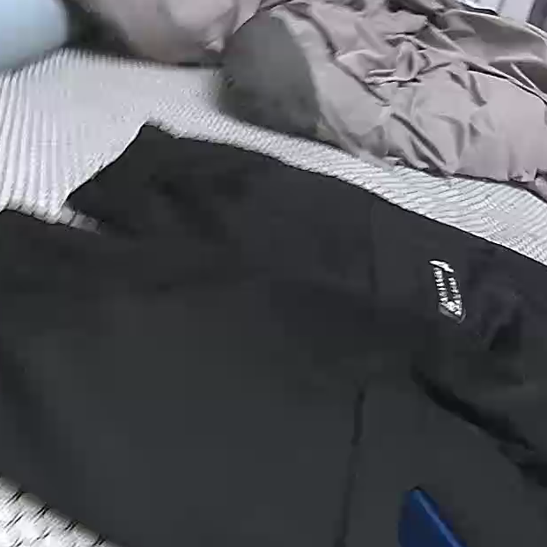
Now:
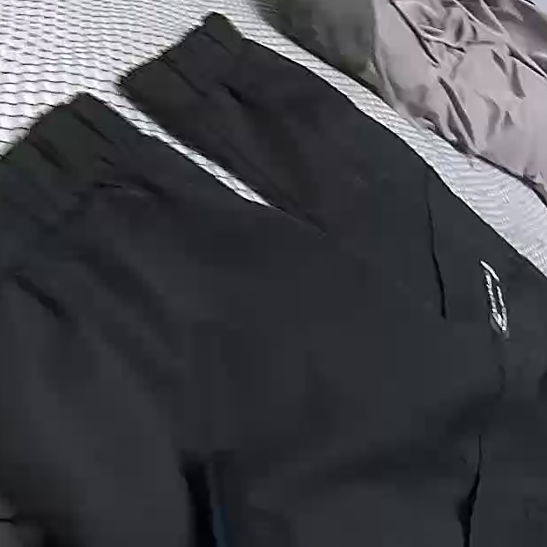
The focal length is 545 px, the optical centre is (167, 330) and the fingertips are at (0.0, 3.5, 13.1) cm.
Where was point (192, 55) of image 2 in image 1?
[127, 163]
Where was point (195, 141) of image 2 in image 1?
[127, 230]
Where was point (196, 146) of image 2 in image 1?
[127, 233]
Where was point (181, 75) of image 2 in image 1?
[118, 182]
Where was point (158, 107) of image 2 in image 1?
[102, 212]
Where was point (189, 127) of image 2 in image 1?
[122, 221]
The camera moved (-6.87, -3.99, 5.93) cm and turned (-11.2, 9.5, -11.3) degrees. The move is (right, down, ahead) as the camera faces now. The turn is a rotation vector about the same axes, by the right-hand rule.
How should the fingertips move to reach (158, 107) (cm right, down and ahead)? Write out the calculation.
Same point in image 1: (102, 212)
Lens distortion: large, but it mostly cancels out here
With the camera's turn undone = (102, 212) rotated by (11.2, -9.5, 11.3) degrees = (39, 67)
Disparity in x = 39 − 158 = -119 px
Pixels from centre = 39 − 167 = -128 px
Depth = (focal length × move right − pixels from centre × move ahead) / disparity = (545 × (-6.87) − (-128) × 5.93) / (-119) = (-3744.15 − (-759.04)) / (-119) = -2985.11 / (-119) = 25.1 cm
Right of the camera ≈ -0.4 cm
Down from the camera ≈ -10.9 cm
From the fingertips = (right, down, depth) − fingertips = (-0.4, -10.9, 25.1) − (0.0, 3.5, 13.1) = (-0.4, -14.4, 12.0) cm
Between the fingers? no
